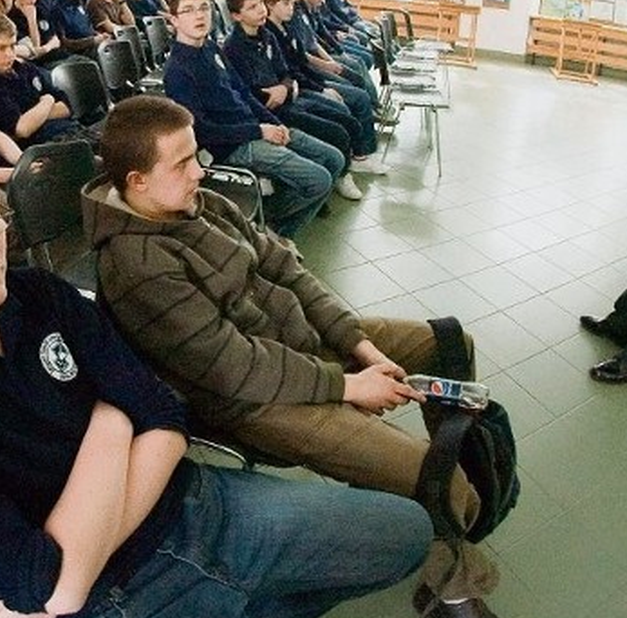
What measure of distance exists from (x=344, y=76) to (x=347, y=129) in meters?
0.97

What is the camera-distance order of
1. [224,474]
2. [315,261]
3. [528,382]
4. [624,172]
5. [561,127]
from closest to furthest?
[224,474]
[528,382]
[315,261]
[624,172]
[561,127]

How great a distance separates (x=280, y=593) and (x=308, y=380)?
0.45m

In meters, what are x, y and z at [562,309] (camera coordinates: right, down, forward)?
(1.11, -0.02, 3.33)

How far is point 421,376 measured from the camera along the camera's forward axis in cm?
173

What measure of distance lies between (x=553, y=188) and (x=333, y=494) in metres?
3.88

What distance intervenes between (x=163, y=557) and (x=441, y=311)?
219 cm

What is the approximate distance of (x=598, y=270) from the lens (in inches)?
147

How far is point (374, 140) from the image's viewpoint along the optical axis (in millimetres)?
4626

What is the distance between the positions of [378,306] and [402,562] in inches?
70.8

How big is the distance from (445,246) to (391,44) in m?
3.34

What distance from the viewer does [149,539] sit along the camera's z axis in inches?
48.9

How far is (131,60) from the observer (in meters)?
4.16

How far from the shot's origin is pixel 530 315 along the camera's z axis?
326 centimetres

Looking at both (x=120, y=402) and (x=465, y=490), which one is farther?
(x=465, y=490)

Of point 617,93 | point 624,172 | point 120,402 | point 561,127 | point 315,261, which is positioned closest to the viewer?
point 120,402

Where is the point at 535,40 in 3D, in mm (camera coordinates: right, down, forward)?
(2782, -3409, 8781)

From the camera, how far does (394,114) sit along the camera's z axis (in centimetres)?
591

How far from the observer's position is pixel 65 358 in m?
1.22

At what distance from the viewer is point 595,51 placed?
26.7 feet

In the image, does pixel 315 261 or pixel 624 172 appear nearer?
pixel 315 261

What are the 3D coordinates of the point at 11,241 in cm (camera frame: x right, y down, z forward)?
(-99, -22, 215)

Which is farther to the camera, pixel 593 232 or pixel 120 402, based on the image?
pixel 593 232
